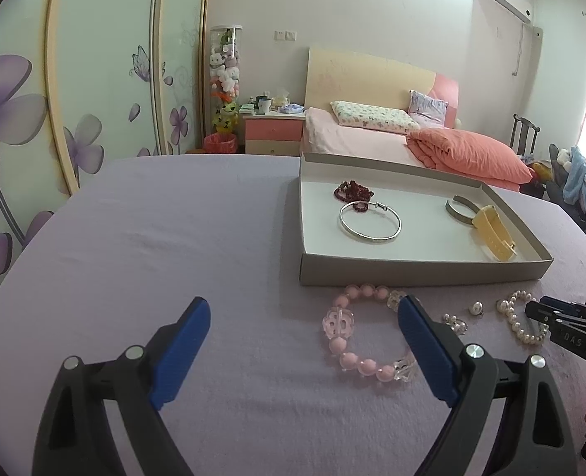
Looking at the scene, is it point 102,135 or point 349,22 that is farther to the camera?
point 349,22

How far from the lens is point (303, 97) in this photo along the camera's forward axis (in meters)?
1.95

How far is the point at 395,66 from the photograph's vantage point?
1704 mm

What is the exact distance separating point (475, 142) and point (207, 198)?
1414mm

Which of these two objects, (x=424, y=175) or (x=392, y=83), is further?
(x=392, y=83)

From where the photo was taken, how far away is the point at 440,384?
6.4 centimetres

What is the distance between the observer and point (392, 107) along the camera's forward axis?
1930mm

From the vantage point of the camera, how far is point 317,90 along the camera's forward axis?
6.060ft

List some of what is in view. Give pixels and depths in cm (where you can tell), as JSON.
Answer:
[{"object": "yellow watch", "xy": [494, 231]}, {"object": "pink quilt", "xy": [467, 153], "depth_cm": 101.1}, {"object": "pearl bracelet", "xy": [518, 318]}, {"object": "grey cuff", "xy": [459, 210], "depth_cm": 32.2}, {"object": "silver bangle", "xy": [369, 222]}, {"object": "nightstand", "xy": [272, 128], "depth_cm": 179.7}]

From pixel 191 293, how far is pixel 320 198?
0.19 metres

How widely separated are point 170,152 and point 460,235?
1.62m

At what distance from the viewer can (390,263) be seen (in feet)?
0.61

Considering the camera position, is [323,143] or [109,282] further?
[323,143]

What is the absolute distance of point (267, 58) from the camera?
1.72 metres

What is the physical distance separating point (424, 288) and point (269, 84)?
2154 mm

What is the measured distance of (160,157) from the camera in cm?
40.0

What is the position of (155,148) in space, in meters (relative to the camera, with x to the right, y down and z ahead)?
(-0.797, -0.507, 1.244)

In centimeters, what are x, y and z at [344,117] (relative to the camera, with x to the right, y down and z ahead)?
(35.8, -84.7, 161.8)
